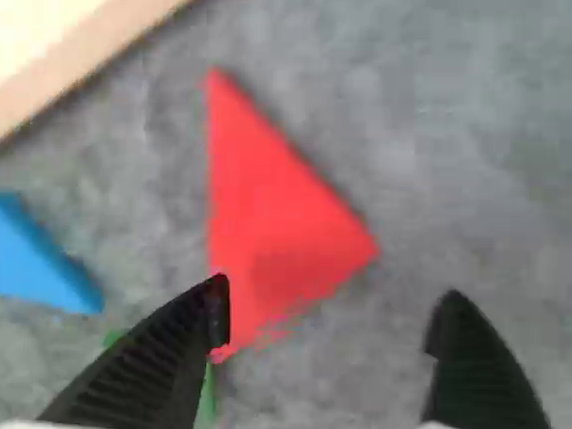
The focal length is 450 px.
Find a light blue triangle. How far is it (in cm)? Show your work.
Position in the image: (30, 264)
Endpoints: (2, 295), (57, 243)
Span in the image = √((57 - 2)² + (295 - 243)²) = 76 px
Real span ≈ 2.3 cm
Distance from the camera = focal length · real span / span in the image = 450 · 2.3 / 76 = 13.6 cm
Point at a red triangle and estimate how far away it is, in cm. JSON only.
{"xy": [274, 230], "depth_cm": 13.7}
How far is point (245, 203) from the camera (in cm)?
13.3
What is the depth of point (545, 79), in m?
0.122
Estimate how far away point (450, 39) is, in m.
0.118
